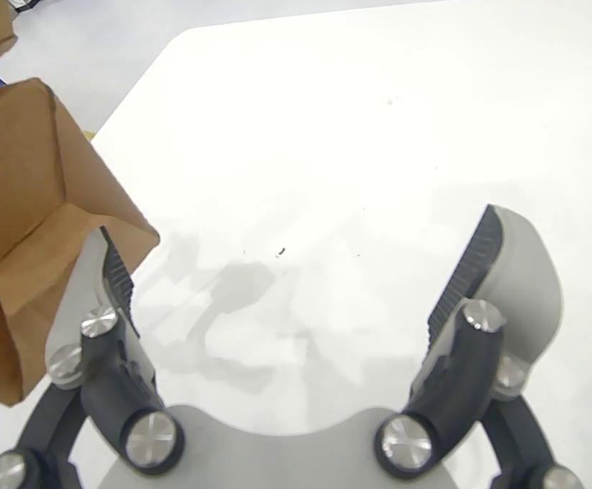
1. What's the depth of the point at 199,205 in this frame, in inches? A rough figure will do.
Approximately 16 in
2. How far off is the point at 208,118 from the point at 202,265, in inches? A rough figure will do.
Approximately 9 in
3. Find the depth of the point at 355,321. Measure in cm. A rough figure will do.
Approximately 30 cm
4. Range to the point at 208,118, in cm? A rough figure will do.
Approximately 49 cm
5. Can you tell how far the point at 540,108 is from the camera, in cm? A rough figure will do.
Approximately 32 cm
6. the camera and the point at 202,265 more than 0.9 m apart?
No
